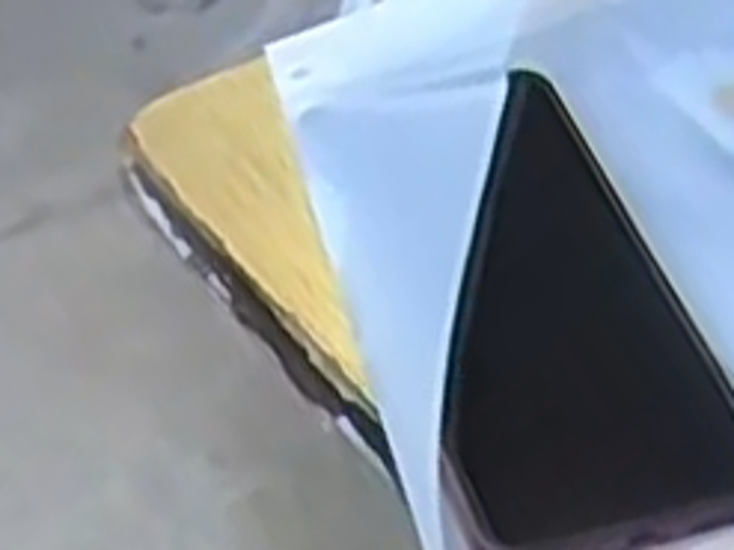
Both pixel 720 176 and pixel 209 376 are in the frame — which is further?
pixel 209 376

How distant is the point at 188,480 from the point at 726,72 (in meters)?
0.541

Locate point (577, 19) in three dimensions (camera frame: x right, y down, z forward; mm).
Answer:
(65, -79, 558)

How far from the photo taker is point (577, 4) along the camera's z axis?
56.3 cm

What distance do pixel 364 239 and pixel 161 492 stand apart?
0.565 meters

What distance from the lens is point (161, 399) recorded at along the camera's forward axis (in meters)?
1.045

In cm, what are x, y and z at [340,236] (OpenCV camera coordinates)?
(-0.7, -1.0, 48.1)

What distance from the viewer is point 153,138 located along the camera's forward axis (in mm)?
529

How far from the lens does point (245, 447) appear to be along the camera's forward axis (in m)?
1.023

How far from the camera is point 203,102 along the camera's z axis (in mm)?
538

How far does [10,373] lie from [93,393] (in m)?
0.050

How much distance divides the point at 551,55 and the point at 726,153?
0.061 metres

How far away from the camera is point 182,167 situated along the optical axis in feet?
1.731

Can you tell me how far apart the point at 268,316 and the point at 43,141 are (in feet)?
2.439

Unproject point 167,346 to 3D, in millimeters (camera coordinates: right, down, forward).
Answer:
(-115, 41, 1067)

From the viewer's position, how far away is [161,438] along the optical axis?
103.2 cm

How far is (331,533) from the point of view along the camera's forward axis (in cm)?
98.5

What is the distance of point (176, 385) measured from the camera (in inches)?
41.36

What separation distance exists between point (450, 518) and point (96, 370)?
661mm
